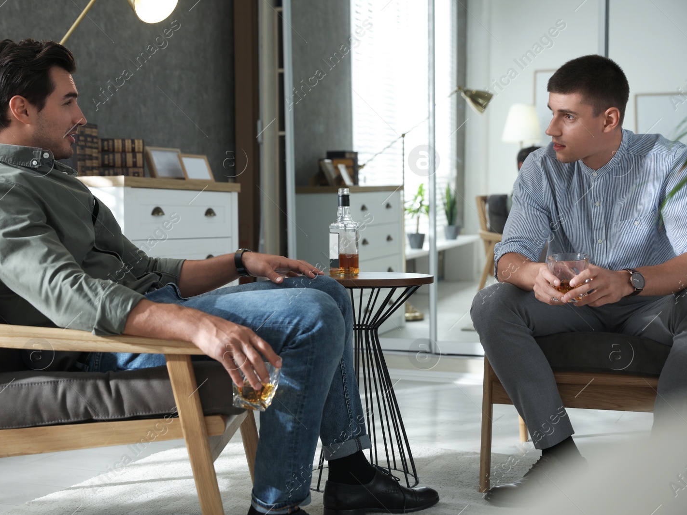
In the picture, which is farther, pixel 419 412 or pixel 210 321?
pixel 419 412

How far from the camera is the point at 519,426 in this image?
8.27 ft

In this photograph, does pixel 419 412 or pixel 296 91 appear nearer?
pixel 419 412

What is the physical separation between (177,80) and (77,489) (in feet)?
7.96

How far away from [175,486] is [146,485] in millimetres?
94

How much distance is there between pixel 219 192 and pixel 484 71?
1528 millimetres

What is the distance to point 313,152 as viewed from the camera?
13.4 ft

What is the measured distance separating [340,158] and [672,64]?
5.77 ft

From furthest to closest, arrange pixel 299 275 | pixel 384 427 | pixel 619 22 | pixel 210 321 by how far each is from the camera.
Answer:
1. pixel 619 22
2. pixel 384 427
3. pixel 299 275
4. pixel 210 321

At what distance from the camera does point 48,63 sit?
1.61 m

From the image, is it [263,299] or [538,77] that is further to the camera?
[538,77]

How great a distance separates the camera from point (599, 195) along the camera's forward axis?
208cm

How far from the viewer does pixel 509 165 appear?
3.61m

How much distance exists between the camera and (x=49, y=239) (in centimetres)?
134

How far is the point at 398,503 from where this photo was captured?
1.74m

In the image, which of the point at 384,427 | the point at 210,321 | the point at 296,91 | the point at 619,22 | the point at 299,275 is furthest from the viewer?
the point at 296,91

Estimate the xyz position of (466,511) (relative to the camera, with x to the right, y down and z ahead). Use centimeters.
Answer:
(32, 66, 179)

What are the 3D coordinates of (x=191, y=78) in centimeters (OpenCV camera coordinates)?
(-86, -101, 390)

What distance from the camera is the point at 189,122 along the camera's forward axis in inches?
153

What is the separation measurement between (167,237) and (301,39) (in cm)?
175

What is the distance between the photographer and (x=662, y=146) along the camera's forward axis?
6.79ft

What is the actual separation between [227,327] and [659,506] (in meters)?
0.91

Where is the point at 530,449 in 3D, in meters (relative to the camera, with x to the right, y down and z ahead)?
(0.64, 0.65, 2.37)
